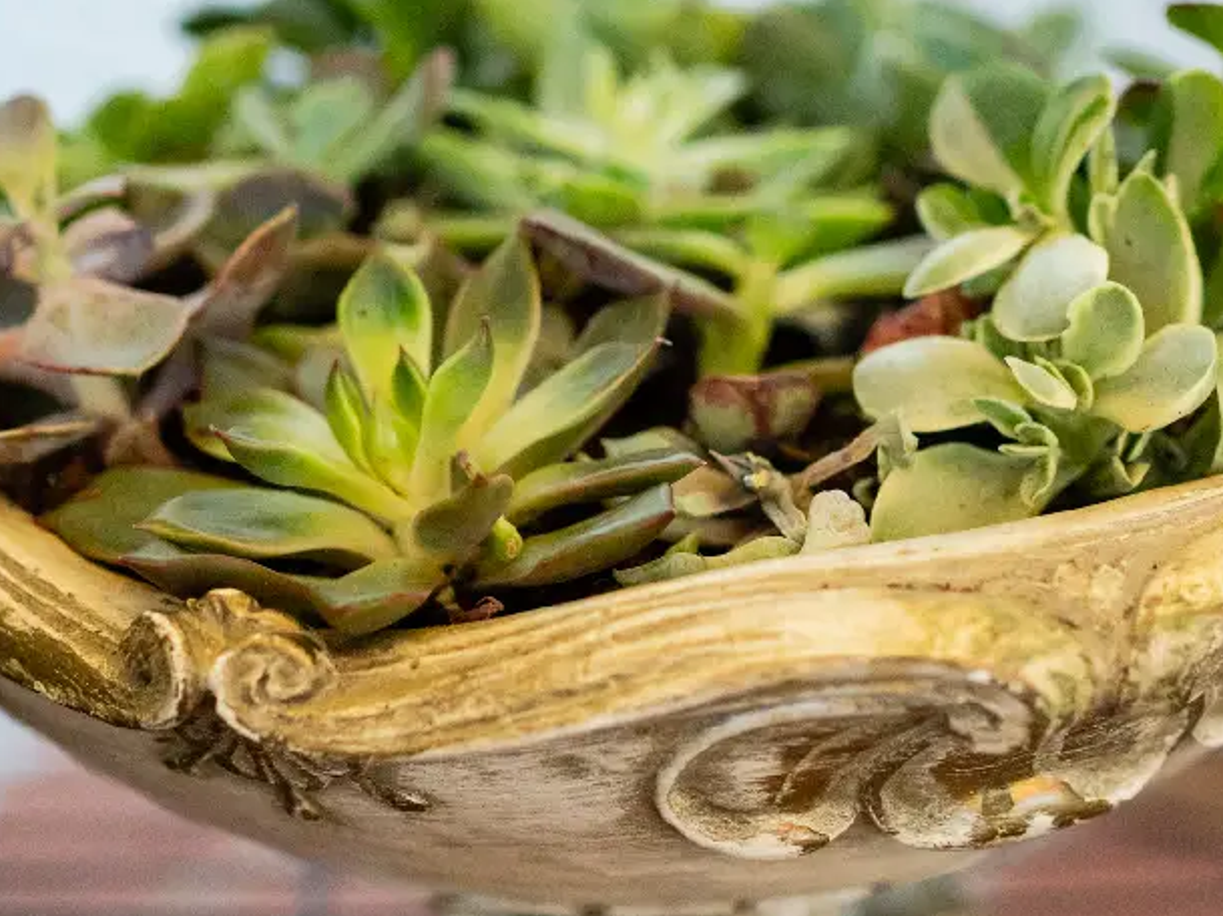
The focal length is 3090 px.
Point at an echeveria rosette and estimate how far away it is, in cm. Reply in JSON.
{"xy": [412, 456], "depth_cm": 43.0}
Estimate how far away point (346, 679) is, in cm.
41.3
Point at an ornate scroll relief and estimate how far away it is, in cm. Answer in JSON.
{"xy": [1011, 736], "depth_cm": 39.8}
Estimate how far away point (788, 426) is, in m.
0.455
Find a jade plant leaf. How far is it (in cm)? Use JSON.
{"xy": [1153, 254], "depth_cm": 44.3}
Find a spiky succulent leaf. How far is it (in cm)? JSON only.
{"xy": [268, 525], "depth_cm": 42.7}
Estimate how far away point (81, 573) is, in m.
0.434
